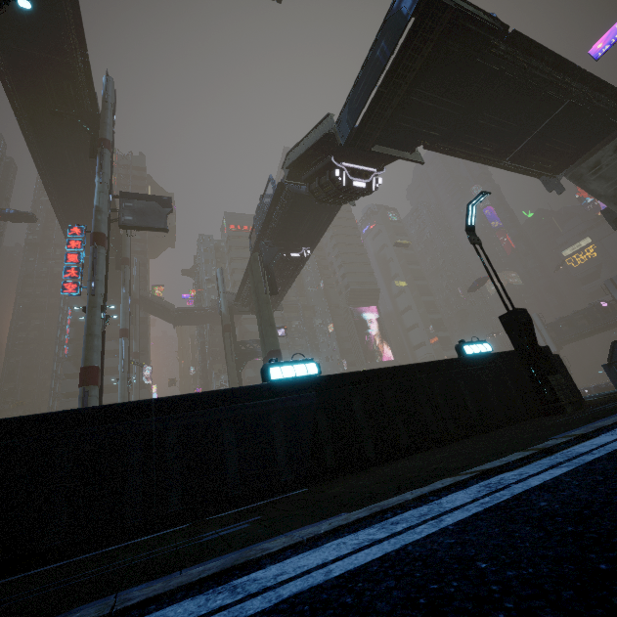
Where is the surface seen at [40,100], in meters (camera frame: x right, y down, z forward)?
(-20.69, -16.08, 24.24)

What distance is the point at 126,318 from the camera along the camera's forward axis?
1319 inches

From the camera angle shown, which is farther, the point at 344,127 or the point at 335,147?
the point at 335,147

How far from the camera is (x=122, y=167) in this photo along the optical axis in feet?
225

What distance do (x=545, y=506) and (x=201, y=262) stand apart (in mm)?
70797

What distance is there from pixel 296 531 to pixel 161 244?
8441 centimetres

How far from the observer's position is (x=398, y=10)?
1160 centimetres

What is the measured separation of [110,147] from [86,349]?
54.9 ft

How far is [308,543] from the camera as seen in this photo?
7.77 feet

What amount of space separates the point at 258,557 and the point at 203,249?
237ft

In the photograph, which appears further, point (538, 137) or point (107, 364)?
point (107, 364)

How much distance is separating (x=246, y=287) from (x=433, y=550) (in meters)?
32.9

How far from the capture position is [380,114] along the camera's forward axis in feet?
46.8

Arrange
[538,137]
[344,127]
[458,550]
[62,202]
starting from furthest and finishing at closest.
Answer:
[62,202] → [538,137] → [344,127] → [458,550]

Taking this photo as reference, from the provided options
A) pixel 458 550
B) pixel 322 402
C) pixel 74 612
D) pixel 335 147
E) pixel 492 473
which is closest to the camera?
pixel 458 550

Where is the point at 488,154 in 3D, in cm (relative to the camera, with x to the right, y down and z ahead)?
(1089, -937, 1894)

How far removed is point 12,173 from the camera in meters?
71.7

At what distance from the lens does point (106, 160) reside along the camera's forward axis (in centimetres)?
2310

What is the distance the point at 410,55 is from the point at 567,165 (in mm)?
16519

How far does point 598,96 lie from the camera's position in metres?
17.2

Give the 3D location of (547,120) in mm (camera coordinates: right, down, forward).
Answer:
(13374, -10543, 17526)

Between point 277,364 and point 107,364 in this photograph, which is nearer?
point 277,364

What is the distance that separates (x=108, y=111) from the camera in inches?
996
